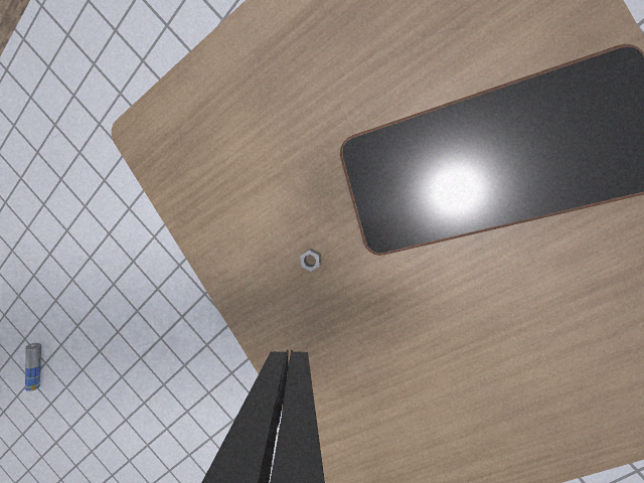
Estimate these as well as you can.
Q1. does the camera sit more than 20 cm from the battery at [32, 366]
A1. yes

Q2. I'm trying to tell which is farther from the camera, the nut at [307, 264] or point [7, 163].
A2. point [7, 163]

Q3. Estimate the camera's range to the phone at [502, 155]. Roughly is fine.
A3. around 18 cm

Q4. Checking: how far is point [133, 66] from my camera right now? Roughly is fine.
A4. around 23 cm

Q5. Guess how far point [368, 77] is from the lens. Roughly is fine.
A5. around 19 cm

Q6. If I'm looking through this camera, how far away is point [415, 97]? Roughly is fine.
A6. around 19 cm

